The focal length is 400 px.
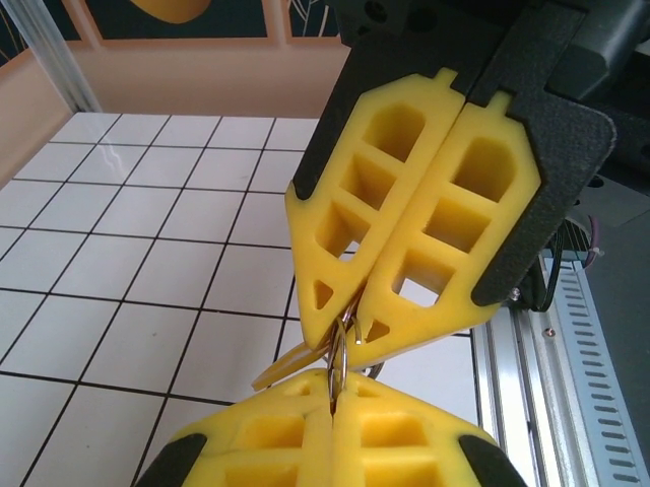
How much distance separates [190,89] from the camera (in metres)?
0.765

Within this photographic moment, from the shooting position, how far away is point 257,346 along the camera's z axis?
1.402 ft

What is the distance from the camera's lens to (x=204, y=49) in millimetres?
703

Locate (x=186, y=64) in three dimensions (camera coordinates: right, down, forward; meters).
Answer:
(-0.250, -0.331, 0.728)

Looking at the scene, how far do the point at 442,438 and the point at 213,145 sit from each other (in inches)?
26.27

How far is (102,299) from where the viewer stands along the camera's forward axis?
0.479m

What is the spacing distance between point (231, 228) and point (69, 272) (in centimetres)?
21.1

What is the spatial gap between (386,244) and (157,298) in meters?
0.447

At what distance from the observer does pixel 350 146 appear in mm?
86

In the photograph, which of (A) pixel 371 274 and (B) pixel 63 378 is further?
(B) pixel 63 378

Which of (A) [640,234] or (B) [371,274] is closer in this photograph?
(B) [371,274]

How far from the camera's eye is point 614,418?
1.174 feet

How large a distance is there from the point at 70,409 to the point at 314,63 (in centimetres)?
61.2

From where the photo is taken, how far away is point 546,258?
0.474m

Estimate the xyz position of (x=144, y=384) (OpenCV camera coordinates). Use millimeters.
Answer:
(-182, 141, 408)

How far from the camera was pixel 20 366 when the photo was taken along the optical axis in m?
0.429

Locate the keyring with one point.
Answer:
(341, 352)

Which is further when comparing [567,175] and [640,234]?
[640,234]
